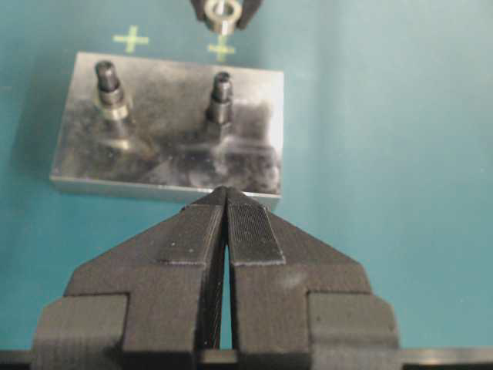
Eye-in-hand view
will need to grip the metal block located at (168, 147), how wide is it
10.1 centimetres
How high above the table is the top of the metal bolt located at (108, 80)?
8.0 centimetres
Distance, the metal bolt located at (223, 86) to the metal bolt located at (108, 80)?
6.8 centimetres
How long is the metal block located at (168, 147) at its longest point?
15.0 centimetres
